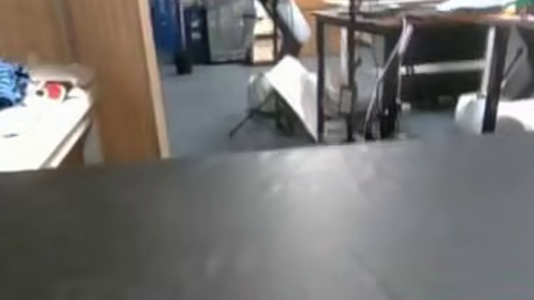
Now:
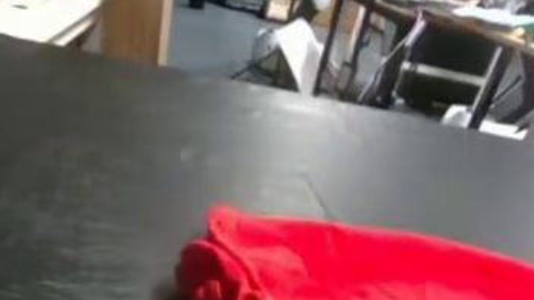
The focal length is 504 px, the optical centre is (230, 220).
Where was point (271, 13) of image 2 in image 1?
[257, 57]
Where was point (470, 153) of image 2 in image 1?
[520, 162]
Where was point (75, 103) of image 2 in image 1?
[81, 231]
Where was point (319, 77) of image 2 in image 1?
[319, 105]
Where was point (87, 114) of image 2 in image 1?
[96, 240]
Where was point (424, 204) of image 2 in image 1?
[495, 244]
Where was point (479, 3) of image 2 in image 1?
out of view
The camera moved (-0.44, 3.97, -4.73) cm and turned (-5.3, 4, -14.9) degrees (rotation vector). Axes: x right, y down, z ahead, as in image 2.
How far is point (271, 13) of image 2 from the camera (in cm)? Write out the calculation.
Same point in image 1: (257, 57)
Lens distortion: small
Without the rotation = (257, 57) rotated by (5.3, -4, 14.9) degrees = (271, 13)
Parallax in x = 271 - 271 = 0 px, too small to triangulate
Depth by eye: about 571.4 cm
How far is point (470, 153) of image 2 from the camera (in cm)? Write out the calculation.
Same point in image 1: (520, 162)
Lens distortion: small
Without the rotation = (520, 162) rotated by (5.3, -4, 14.9) degrees = (488, 188)
Parallax in y = 188 - 153 = 35 px
Pixels from centre = 188 - 220 = -32 px
Depth = (focal length * move down - pixels from centre * move ahead) / parallax = (504 * 3.97 - (-32) * (-4.73)) / 35 = (2000.88 - 151.36) / 35 = 1849.52 / 35 = 52.8 cm
